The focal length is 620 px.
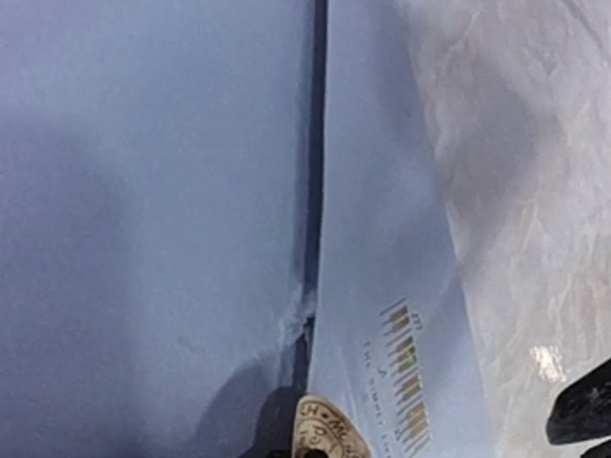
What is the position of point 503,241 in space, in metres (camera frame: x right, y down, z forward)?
(0.052, 0.004, 0.157)

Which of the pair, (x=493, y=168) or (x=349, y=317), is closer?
(x=349, y=317)

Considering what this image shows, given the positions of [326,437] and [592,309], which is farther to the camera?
[592,309]

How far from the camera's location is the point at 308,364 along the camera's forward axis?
109mm

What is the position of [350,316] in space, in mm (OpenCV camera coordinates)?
(9, 17, 117)

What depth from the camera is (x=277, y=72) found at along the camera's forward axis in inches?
4.33

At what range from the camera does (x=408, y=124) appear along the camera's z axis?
0.438 feet

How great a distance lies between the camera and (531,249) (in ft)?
0.549

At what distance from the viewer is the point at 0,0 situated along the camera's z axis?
0.251 ft

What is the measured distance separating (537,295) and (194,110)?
116 mm

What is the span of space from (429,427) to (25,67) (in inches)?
4.22

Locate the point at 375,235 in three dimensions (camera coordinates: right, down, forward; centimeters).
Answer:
(1.4, 0.1, 12.3)

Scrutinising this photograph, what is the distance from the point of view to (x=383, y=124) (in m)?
0.128

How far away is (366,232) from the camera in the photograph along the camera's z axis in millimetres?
122

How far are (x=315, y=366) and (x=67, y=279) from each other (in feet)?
0.160

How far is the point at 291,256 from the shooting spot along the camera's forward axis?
4.29 inches

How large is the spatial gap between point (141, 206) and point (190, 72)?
2.4 cm

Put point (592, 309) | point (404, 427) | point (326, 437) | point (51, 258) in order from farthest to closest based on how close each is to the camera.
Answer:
point (592, 309) → point (404, 427) → point (326, 437) → point (51, 258)

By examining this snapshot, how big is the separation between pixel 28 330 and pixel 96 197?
0.071ft

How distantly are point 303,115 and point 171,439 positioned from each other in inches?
2.44

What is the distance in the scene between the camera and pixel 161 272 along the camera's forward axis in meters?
0.092

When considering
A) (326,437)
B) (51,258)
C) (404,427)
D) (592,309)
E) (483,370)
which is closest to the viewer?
(51,258)

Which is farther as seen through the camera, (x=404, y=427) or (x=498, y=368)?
(x=498, y=368)
